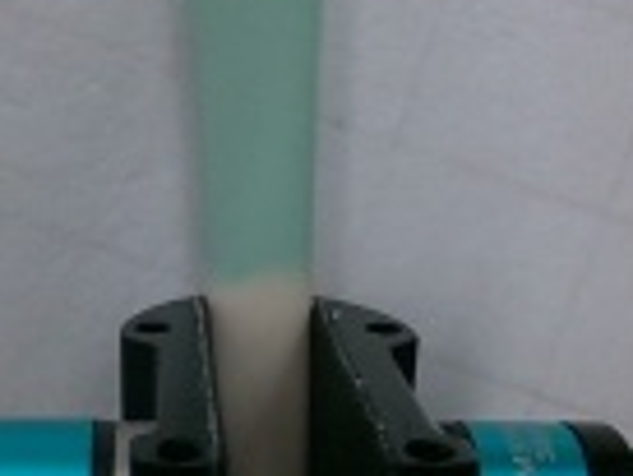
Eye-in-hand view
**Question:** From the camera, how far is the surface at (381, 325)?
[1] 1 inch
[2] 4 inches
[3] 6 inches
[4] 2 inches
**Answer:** 2

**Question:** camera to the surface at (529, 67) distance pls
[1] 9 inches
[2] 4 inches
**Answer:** 2

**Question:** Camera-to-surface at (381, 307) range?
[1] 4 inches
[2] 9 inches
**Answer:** 1

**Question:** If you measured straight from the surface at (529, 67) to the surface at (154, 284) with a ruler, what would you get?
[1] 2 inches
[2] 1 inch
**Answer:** 1

